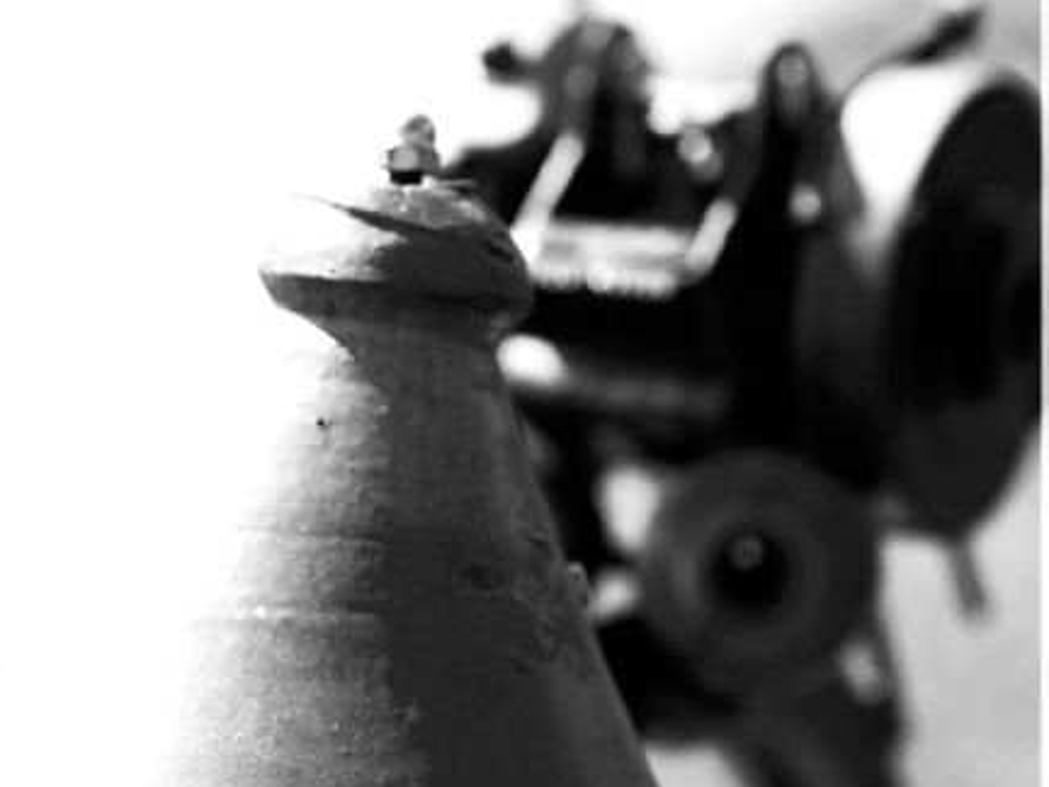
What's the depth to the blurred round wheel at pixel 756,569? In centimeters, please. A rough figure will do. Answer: 126 centimeters
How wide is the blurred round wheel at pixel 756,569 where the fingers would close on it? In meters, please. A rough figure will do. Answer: 0.07 meters
